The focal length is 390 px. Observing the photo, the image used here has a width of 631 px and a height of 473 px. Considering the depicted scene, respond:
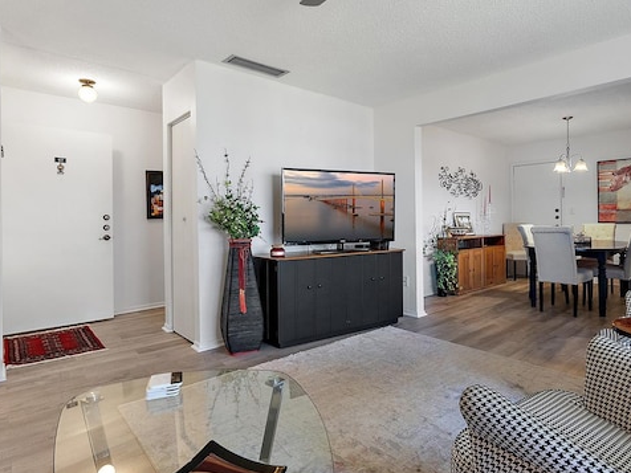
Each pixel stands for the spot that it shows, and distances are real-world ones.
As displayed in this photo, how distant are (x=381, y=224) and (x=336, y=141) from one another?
1.10 metres

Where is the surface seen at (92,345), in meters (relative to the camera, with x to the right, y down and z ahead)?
(-1.98, 0.96, 3.73)

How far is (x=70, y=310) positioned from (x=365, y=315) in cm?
312

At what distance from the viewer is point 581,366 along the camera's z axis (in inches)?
107

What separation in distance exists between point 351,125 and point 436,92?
1051 millimetres

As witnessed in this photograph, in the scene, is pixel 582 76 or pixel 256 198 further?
pixel 256 198

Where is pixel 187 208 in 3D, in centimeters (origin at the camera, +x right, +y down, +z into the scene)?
(-117, -27, 373)

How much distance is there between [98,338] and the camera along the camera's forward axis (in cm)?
393

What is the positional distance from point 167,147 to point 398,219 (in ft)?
8.55

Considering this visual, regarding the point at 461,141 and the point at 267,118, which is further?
the point at 461,141

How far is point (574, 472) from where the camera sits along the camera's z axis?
2.54 ft

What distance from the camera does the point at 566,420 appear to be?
4.05 ft

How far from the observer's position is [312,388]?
2.56 m

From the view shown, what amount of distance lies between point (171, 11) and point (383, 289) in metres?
2.99

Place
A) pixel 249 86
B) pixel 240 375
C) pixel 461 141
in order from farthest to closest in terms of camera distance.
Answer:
pixel 461 141
pixel 249 86
pixel 240 375

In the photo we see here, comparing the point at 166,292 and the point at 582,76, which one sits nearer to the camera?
the point at 582,76

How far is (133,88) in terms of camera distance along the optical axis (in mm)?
4143

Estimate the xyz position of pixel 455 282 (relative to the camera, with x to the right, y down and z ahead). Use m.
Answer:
(2.02, 0.66, 5.42)

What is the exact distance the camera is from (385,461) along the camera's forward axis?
178 cm

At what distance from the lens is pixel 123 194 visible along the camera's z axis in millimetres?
4916

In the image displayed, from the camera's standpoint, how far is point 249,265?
11.2 feet

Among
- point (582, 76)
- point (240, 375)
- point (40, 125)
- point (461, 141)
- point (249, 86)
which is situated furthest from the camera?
point (461, 141)

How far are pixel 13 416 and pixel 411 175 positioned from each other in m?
3.80
